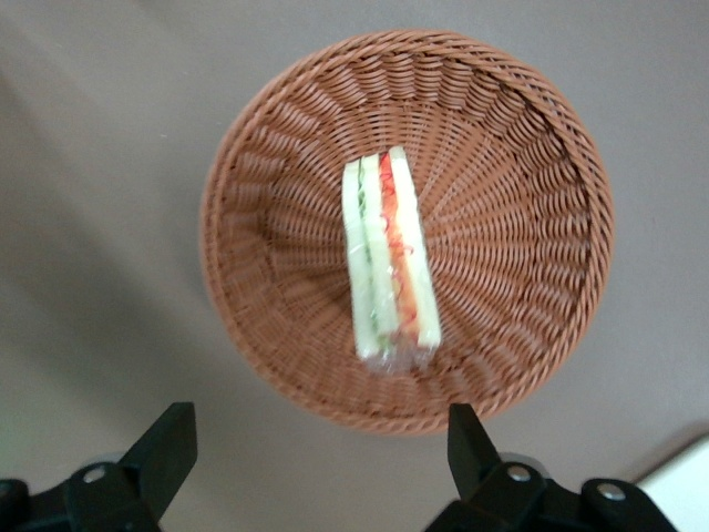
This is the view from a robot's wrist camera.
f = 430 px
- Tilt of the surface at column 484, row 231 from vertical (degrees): 87 degrees
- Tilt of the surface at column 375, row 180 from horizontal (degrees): 42 degrees
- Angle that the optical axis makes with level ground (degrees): 76 degrees
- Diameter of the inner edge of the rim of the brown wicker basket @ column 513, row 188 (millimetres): 274 millimeters
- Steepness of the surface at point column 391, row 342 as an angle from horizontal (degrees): 18 degrees
